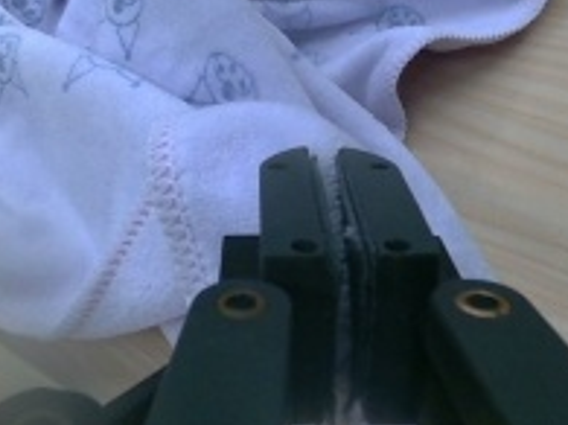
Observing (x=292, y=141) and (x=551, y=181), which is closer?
(x=292, y=141)

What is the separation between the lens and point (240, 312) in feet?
0.22

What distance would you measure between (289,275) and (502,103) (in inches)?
6.26

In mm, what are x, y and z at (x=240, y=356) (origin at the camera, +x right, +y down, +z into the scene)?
(-4, 14, 62)

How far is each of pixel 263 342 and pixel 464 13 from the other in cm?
19.5

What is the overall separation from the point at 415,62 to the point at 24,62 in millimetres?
137

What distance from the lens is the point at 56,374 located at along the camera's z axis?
195 mm

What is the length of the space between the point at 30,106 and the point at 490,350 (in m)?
0.16

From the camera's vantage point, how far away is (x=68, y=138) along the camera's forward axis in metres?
0.17

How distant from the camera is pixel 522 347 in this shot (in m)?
0.06

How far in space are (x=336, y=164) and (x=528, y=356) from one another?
5.4cm

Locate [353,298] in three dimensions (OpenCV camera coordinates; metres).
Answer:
(0.009, 0.011, 0.084)

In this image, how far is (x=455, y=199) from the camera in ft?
0.64

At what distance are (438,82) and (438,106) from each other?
12mm

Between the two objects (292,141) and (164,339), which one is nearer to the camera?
(292,141)

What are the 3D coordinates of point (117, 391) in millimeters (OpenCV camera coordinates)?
(-48, 51, 186)

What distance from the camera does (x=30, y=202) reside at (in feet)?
0.58

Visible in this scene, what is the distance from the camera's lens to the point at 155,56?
0.584 feet

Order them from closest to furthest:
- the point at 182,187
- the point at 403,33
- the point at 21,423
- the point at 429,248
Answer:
the point at 21,423 → the point at 429,248 → the point at 182,187 → the point at 403,33

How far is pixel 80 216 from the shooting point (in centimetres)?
16.9

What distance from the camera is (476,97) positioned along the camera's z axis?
8.54 inches

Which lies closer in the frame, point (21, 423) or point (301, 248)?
point (21, 423)

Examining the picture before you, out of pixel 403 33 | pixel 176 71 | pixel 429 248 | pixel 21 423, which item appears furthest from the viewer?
pixel 403 33
